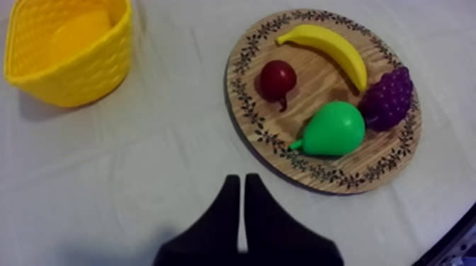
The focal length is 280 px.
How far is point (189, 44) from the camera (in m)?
0.424
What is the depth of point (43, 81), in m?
0.262
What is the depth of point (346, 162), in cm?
34.8
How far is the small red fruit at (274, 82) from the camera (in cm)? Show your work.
Physical span ≈ 4.7 cm
Opposite edges: (258, 76), (290, 89)
Span in the image = √((290 - 258)² + (89 - 76)²) = 35 px
Depth = focal length · physical span / span in the image = 280 · 4.7 / 35 = 37.6 cm
